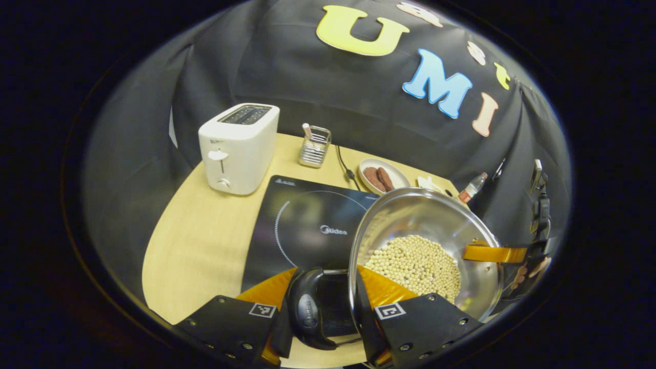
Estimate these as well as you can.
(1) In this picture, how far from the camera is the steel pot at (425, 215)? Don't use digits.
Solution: twenty-three centimetres
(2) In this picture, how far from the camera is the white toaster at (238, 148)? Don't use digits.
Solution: twenty-seven centimetres
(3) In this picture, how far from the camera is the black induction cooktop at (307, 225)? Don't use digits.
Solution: thirty-one centimetres
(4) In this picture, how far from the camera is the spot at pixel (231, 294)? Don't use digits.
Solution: nineteen centimetres
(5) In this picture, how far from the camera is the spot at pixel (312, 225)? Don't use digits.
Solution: thirty-one centimetres
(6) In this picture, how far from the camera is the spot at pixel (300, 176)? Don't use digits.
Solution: fifty centimetres
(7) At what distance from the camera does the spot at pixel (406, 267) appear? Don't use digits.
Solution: eighteen centimetres
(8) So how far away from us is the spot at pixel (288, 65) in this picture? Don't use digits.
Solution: forty-four centimetres
